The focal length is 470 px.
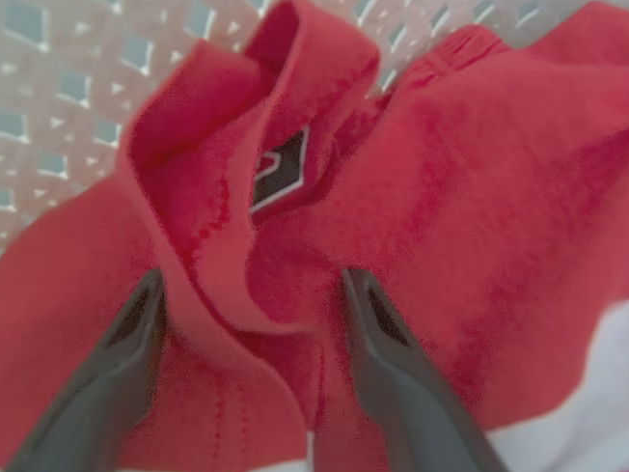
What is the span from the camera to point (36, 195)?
106mm

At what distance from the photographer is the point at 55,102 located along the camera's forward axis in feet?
0.297

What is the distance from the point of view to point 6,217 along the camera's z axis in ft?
0.340

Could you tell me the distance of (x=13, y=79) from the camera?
0.261 ft

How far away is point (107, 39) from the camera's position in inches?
3.46

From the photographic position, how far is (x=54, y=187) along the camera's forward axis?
10.8cm

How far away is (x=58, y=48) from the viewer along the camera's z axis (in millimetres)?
82

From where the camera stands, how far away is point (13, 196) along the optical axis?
0.329 feet
